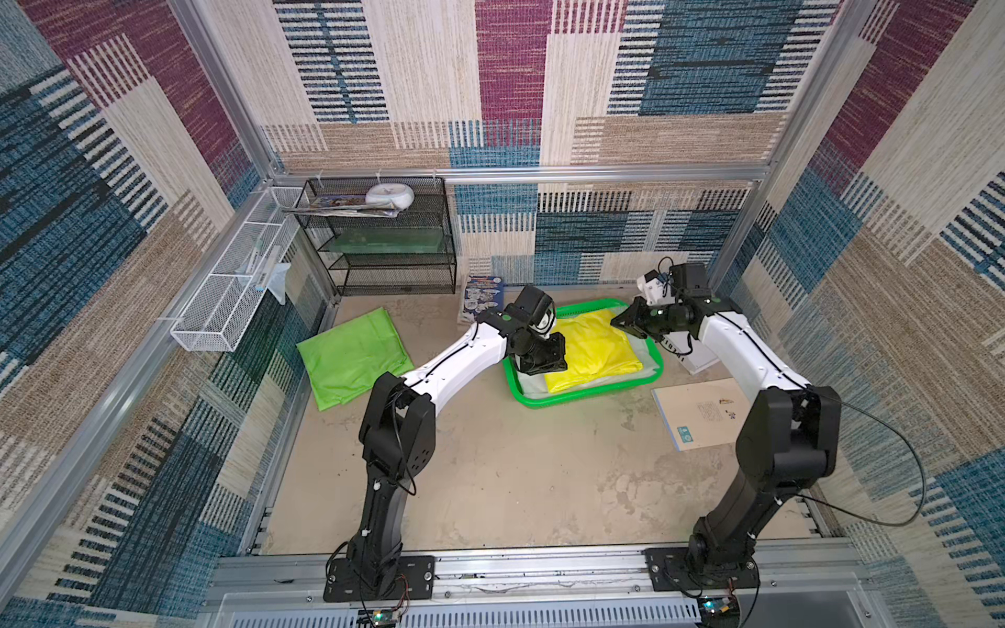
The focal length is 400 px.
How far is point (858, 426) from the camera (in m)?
0.756
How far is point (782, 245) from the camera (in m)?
0.953
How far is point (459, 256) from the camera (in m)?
1.169
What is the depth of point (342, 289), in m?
1.126
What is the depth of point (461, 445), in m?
0.935
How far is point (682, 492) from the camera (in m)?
0.844
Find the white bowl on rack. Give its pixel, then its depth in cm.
(400, 195), 90.1 cm
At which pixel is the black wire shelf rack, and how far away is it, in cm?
(386, 235), 108.4 cm
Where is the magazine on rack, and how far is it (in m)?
(332, 205), 0.939 m
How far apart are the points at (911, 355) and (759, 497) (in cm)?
38.8
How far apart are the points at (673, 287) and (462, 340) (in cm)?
42.0
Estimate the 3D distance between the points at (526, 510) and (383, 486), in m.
0.376
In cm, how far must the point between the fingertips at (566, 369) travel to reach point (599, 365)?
9.9
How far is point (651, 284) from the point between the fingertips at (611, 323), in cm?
12.1
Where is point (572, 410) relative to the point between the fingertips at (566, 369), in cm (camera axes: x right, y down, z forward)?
3.0, 10.9, 9.0
